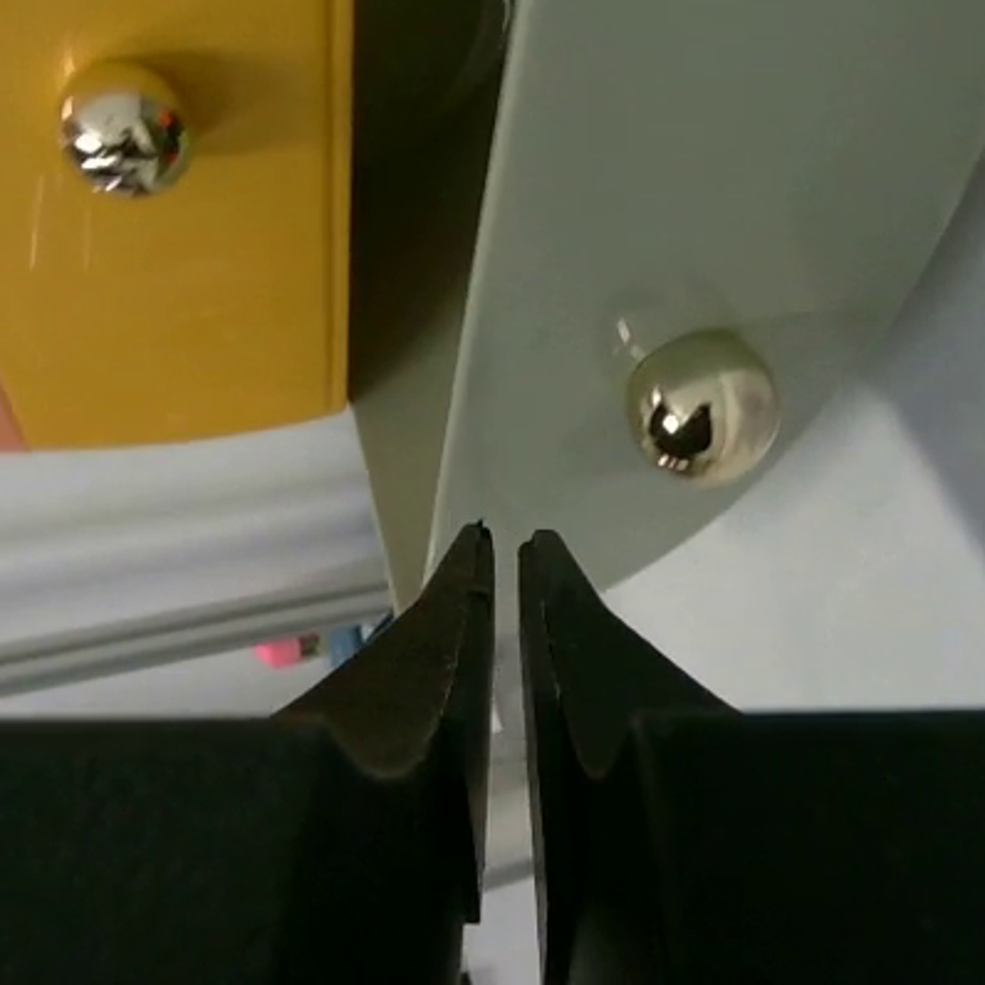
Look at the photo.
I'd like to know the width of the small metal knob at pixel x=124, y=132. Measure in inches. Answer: Around 0.8 inches
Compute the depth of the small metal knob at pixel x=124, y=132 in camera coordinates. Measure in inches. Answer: Around 6.3 inches
